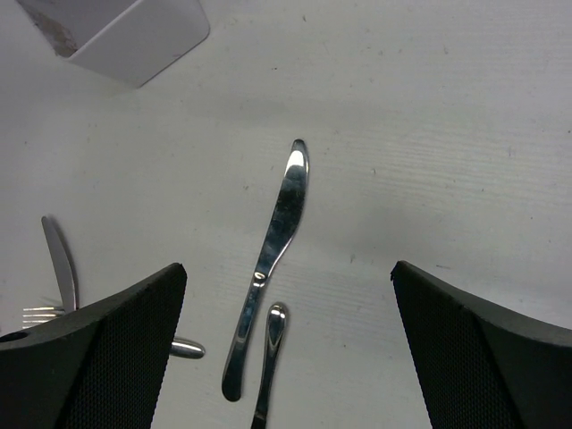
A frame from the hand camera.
From the viewpoint of this photo, the spot at column 429, row 224 is 24.6 centimetres away.
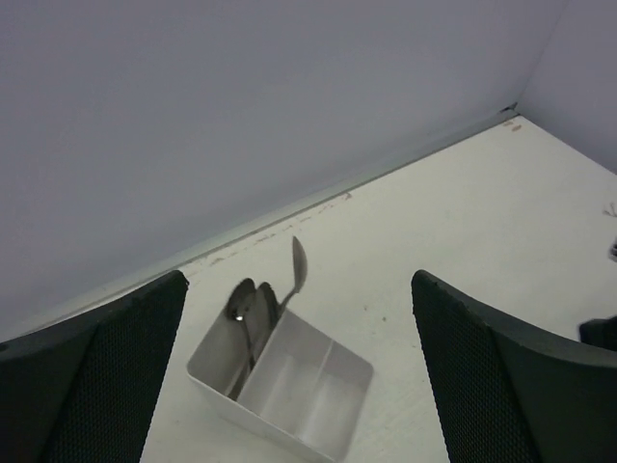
From the viewpoint of this photo, the spot at column 62, row 48 is 30.7 centimetres away.
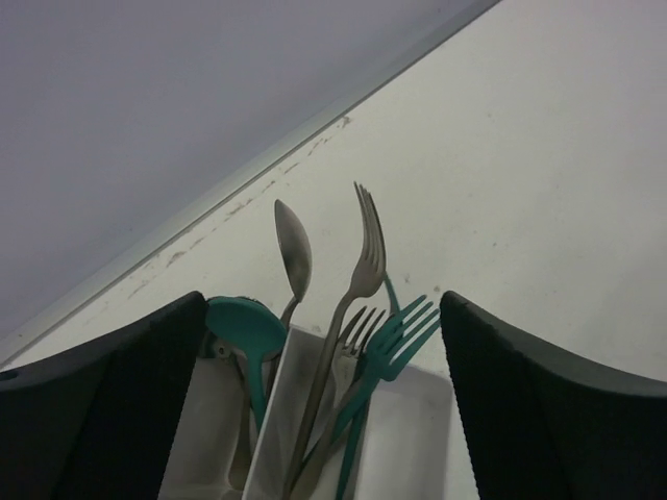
From the viewpoint of this photo, the spot at column 564, row 313 is 33.4 centimetres away.
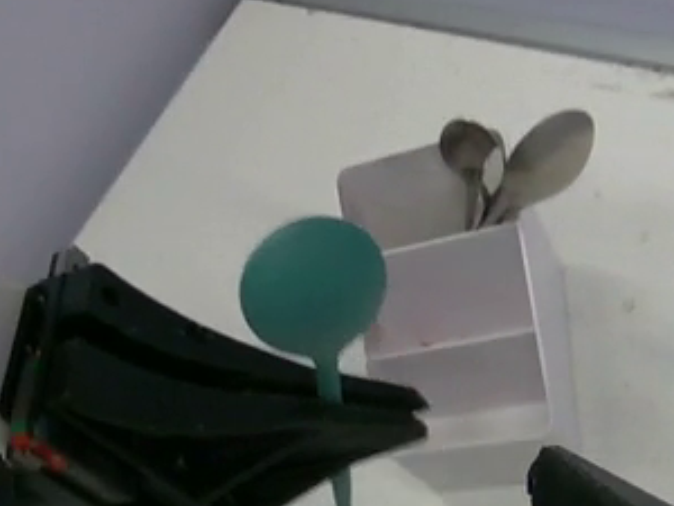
From the viewpoint of this photo, the spot at column 380, row 203 is 51.3 centimetres away.
